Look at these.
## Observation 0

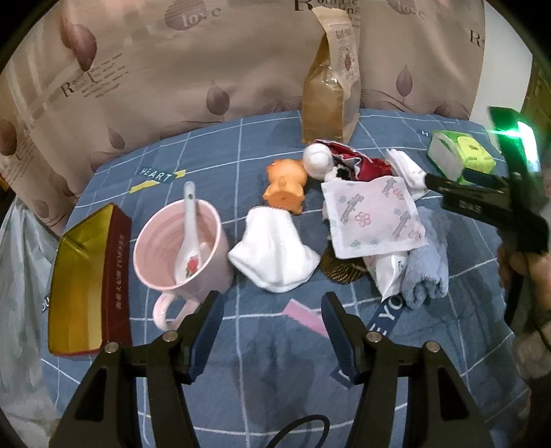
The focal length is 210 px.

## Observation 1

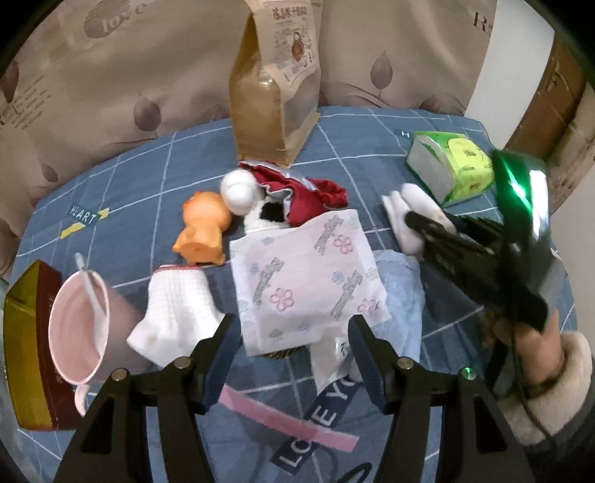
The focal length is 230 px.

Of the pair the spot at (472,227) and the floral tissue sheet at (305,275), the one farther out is the spot at (472,227).
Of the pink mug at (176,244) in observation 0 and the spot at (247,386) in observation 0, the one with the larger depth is the pink mug at (176,244) in observation 0.
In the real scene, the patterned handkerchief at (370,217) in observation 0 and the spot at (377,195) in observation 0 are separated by 1 in, point to point.
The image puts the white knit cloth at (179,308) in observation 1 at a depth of 6 in.
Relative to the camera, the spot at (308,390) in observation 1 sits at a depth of 7 in.
